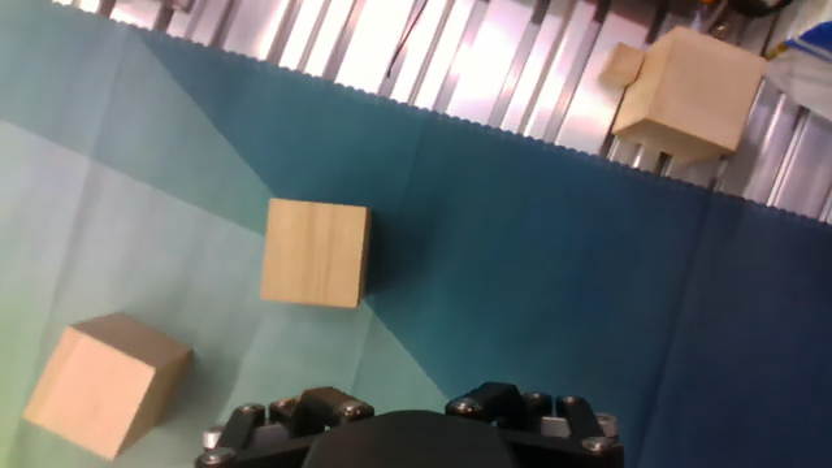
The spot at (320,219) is 6.1 centimetres above the table.
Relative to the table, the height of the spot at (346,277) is 5.8 centimetres.
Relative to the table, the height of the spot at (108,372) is 5.8 centimetres.
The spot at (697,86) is 5.8 centimetres above the table.
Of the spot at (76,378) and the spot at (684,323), the spot at (684,323) is lower.
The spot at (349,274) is 5.9 centimetres above the table.
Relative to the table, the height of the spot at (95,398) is 5.8 centimetres.
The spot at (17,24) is 0.0 centimetres above the table.
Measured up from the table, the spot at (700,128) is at 5.9 centimetres.
